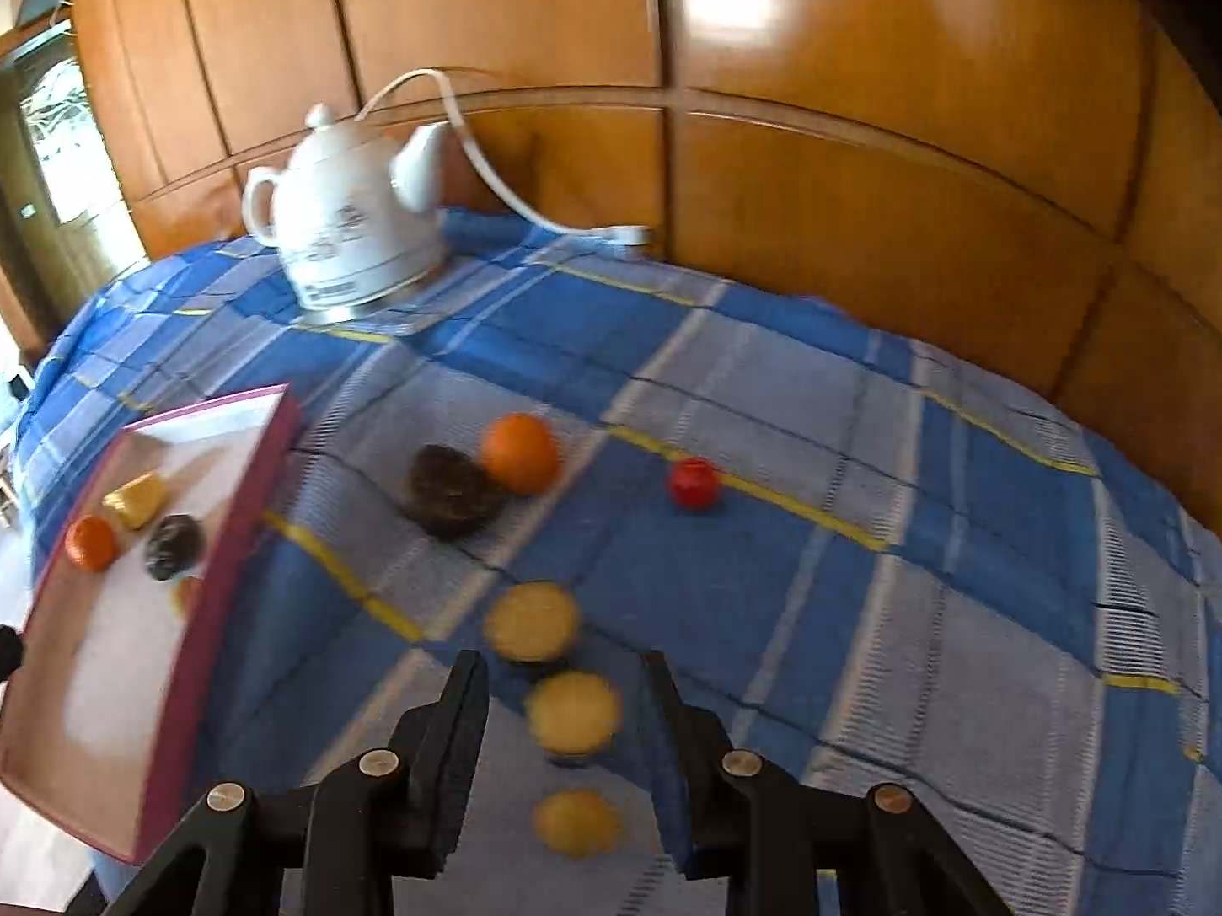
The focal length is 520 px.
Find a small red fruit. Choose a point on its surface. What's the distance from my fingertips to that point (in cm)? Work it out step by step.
Where the fingertips would meet: at (563, 668), depth: about 12.9 cm
Small red fruit: at (694, 483), depth: about 24.4 cm
Ahead = object depth - fingertip depth = 24.4 - 12.9 = 11.5 cm
Right of the fingertips: about 6.4 cm
Down from the fingertips: about -5.7 cm
Distance = sqrt(ahead^2 + right^2 + down^2) = sqrt(11.5^2 + 6.4^2 + (-5.7)^2) = 14.3 cm
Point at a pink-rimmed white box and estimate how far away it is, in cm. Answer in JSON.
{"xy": [131, 646], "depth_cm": 22.1}
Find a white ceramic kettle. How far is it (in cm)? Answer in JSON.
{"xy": [351, 201], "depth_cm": 32.8}
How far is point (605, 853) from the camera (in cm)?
16.3
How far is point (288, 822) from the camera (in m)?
0.064
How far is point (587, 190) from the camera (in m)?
0.418
